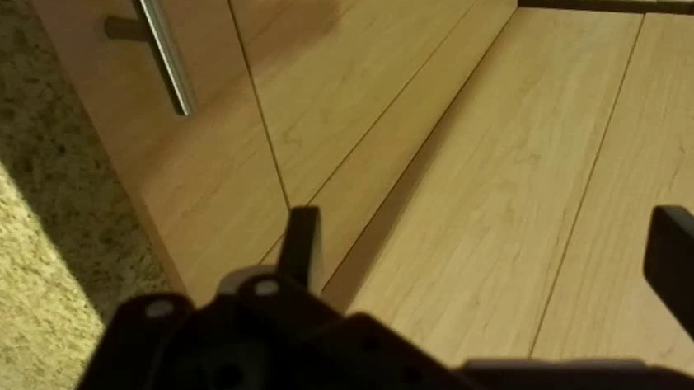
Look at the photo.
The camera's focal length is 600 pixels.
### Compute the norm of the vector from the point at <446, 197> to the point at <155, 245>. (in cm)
34.4 cm

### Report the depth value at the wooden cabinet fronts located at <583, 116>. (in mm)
629 mm

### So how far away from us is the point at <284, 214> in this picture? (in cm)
42.9 cm

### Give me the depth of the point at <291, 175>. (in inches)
16.7 in

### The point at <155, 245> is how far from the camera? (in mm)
279 mm

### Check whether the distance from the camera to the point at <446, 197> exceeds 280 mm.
Yes

